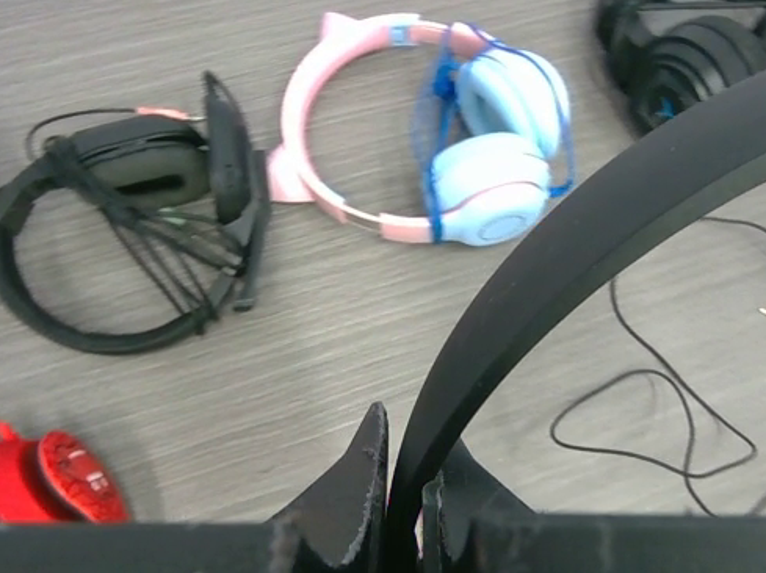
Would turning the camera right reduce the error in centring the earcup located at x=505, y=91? Yes
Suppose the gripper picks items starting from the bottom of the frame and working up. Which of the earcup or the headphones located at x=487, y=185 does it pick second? The earcup
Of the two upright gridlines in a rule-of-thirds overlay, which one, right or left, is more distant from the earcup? Left
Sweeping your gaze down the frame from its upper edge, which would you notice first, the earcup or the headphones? The earcup
